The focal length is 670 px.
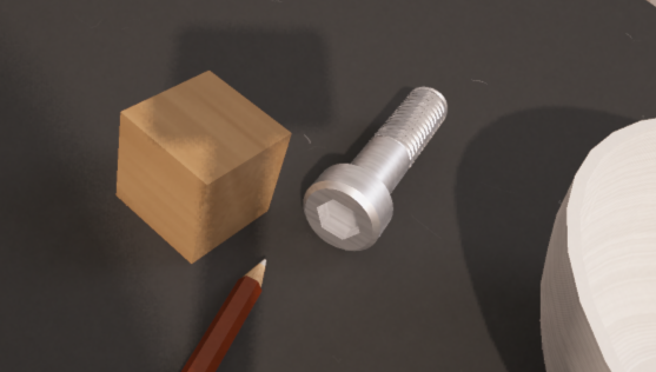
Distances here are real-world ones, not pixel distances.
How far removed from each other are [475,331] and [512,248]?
0.039 metres

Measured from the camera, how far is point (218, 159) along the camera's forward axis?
169 millimetres

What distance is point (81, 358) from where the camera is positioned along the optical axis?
15.6 cm

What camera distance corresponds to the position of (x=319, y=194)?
19.2 centimetres

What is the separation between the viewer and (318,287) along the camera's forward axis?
0.191 m

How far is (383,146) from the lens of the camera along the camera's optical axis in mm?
210

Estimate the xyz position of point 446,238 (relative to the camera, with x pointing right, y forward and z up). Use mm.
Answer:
(38, 219, -17)

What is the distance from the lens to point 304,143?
23.2 cm

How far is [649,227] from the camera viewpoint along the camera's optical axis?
20.6cm

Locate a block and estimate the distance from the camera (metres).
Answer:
(198,163), 0.167 metres

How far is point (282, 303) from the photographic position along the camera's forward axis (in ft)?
0.603

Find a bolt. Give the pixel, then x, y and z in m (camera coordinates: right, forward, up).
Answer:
(360, 191), at (0.009, 0.187, -0.002)

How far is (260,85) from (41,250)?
105 millimetres

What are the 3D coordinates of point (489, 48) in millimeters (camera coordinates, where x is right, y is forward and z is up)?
(72, 309, 61)
